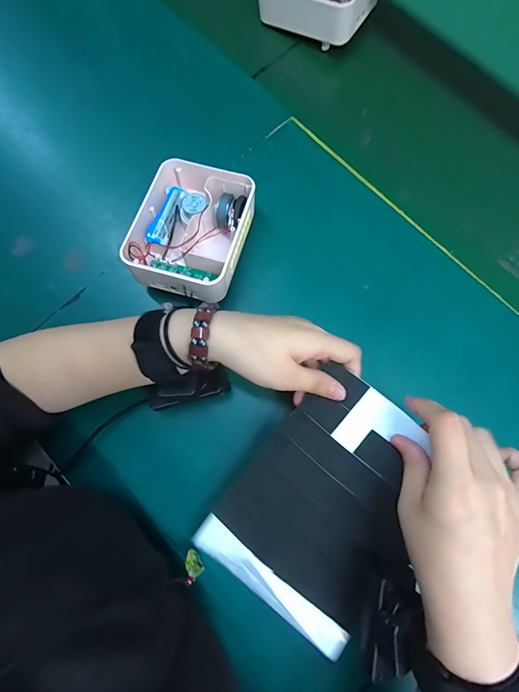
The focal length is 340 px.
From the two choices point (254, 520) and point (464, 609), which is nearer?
point (464, 609)

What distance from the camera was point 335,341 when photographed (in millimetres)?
252

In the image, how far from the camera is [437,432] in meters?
0.20

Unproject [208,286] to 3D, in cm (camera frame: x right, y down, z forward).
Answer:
(-4.6, -5.3, 30.1)

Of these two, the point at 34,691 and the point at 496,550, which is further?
the point at 496,550

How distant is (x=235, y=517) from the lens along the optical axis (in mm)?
288

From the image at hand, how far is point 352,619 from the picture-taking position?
9.80 inches

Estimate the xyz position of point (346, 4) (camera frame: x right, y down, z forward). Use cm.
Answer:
(9.6, -37.5, 36.9)

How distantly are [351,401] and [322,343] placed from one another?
52 mm

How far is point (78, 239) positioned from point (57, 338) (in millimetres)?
160

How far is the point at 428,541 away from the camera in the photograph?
19.7 cm

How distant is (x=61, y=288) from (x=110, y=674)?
1.095 feet

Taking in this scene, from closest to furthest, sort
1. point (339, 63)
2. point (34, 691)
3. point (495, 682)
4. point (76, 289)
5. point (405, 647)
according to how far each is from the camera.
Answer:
1. point (34, 691)
2. point (495, 682)
3. point (405, 647)
4. point (76, 289)
5. point (339, 63)

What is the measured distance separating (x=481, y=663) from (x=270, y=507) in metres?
0.16

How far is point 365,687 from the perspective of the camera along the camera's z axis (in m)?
0.25

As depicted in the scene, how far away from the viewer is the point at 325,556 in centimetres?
26.5

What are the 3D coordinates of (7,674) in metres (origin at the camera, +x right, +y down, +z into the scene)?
(-0.105, 0.137, 0.140)

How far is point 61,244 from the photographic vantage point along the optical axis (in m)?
0.37

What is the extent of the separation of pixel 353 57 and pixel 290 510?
53.6cm

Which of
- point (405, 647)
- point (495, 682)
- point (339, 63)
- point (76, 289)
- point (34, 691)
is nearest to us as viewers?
point (34, 691)

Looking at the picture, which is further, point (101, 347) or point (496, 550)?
point (101, 347)

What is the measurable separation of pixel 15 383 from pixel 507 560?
1.157 ft

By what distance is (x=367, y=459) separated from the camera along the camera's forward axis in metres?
0.26
